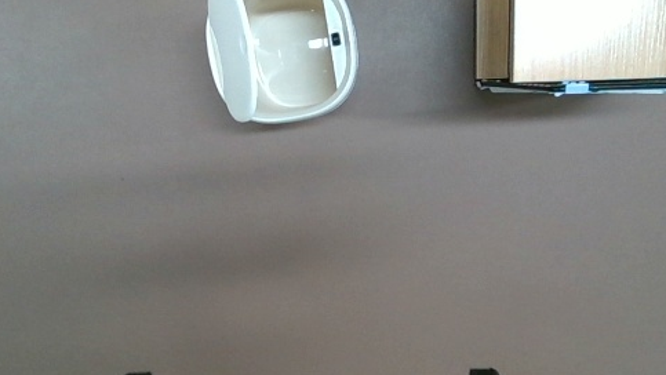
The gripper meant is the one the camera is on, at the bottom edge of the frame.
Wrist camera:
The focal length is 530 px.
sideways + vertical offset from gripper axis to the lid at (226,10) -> left: 3.7 inches, up: 6.3 inches
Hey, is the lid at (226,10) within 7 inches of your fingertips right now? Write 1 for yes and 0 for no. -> 0
